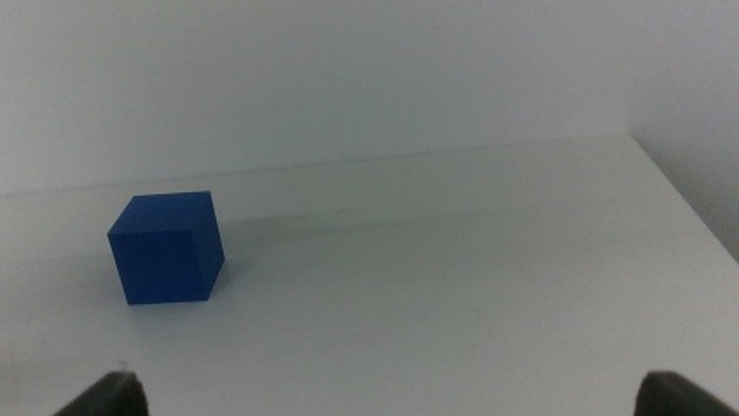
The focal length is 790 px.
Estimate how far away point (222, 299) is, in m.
0.489
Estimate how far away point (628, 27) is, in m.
0.619
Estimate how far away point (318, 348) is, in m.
0.435
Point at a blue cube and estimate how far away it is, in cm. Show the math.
Position in the image: (163, 236)
Edges: (111, 253), (221, 244)
Size in pixels = √((221 − 111)² + (253 − 244)²) = 110 px
Actual size ≈ 6.9 cm
Depth = focal length × actual size ÷ size in pixels = 790 × 6.9 ÷ 110 = 49.6 cm
